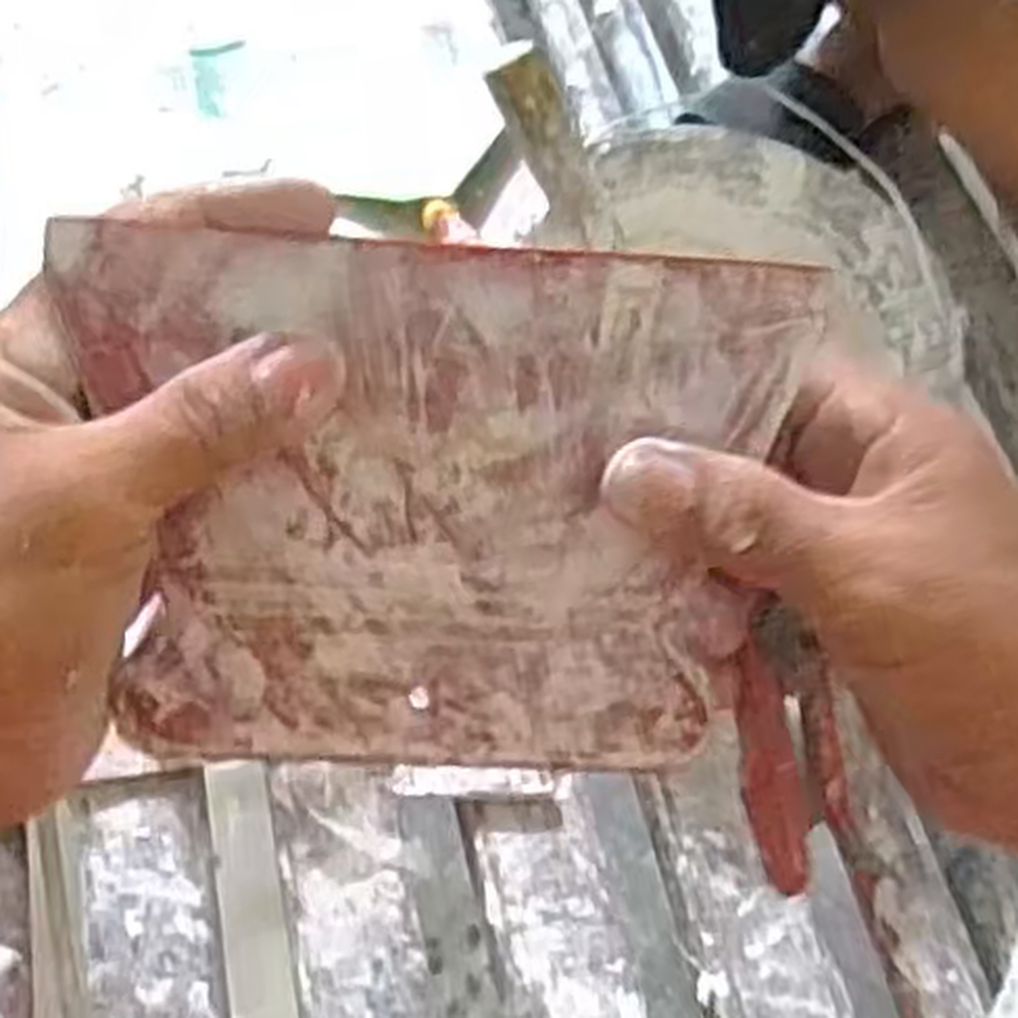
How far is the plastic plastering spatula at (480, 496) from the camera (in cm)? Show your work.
Edges: (45, 282), (826, 287)
Actual size ~ 17.8 cm
Size in pixels = sqrt((826 - 45)**2 + (287 - 282)**2) = 781 px
Focal length ~ 1250 px
Depth = focal length * actual size / size in pixels = 1250 * 17.8 / 781 = 28.5 cm
